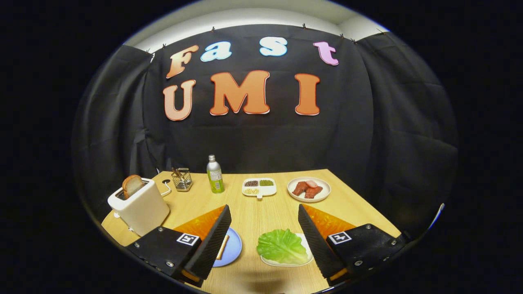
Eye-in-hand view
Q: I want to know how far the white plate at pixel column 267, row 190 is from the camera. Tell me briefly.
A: 0.552 m or so.
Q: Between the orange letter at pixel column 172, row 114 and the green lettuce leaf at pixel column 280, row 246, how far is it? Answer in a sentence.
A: I get 1.006 m.
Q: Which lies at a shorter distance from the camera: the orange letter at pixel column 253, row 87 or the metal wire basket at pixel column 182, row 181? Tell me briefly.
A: Should be the metal wire basket.
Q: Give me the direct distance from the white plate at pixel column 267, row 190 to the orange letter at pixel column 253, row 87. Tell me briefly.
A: Best guess: 0.628 m.
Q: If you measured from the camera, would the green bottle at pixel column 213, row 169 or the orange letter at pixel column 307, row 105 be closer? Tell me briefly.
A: The green bottle, it seems.
